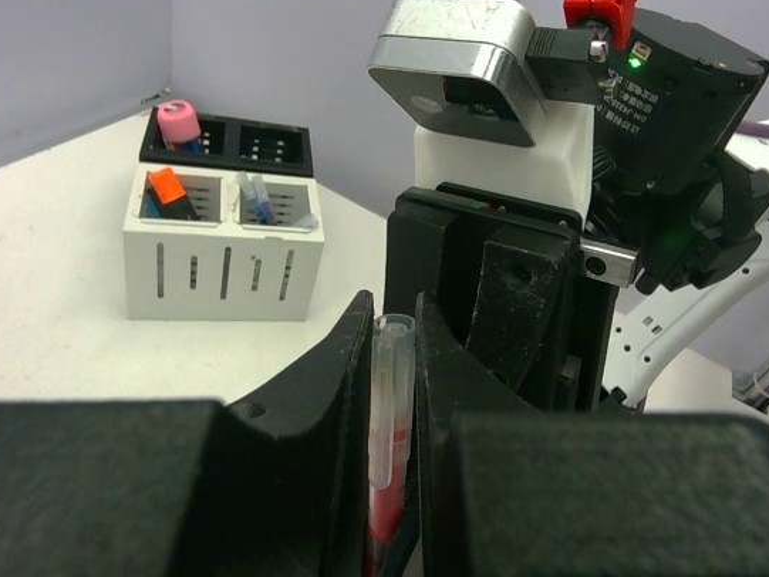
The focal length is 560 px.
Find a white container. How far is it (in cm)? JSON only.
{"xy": [222, 267], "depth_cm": 56.3}
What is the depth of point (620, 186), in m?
0.220
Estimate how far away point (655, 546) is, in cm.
2.9
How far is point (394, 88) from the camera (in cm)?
15.3
